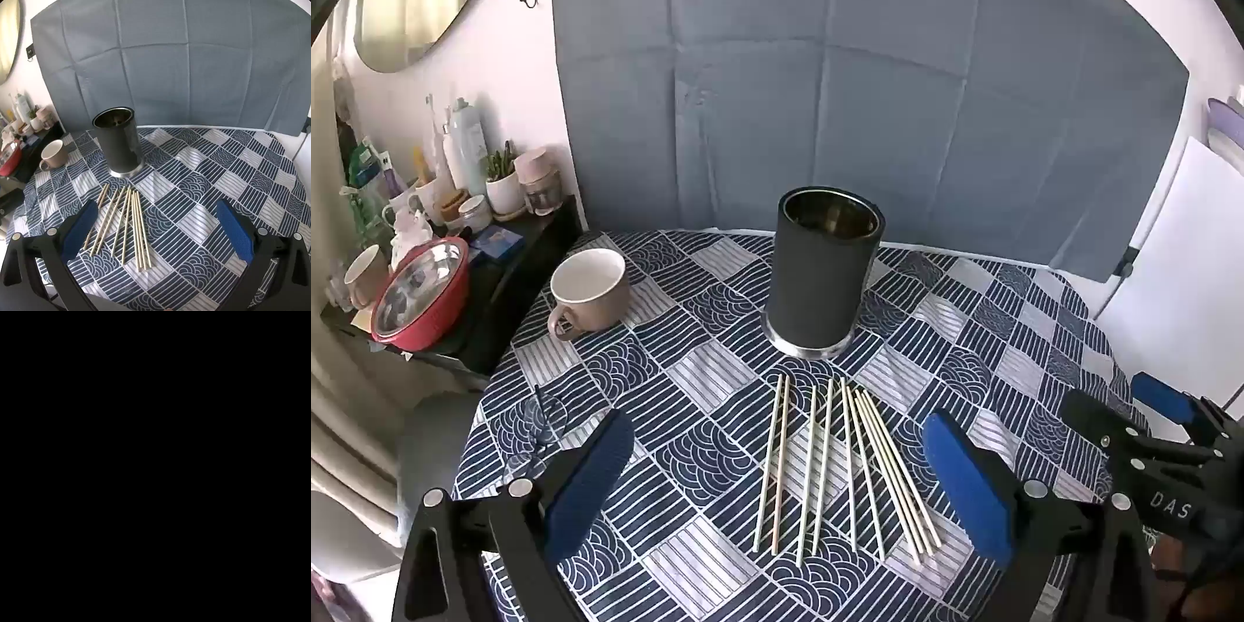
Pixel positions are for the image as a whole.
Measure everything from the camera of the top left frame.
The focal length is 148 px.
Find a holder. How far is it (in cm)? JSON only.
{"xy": [120, 140], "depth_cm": 33.3}
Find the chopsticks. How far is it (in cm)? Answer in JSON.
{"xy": [119, 222], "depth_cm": 31.4}
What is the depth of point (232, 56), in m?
0.328
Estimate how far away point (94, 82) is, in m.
0.452
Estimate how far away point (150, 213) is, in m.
0.328
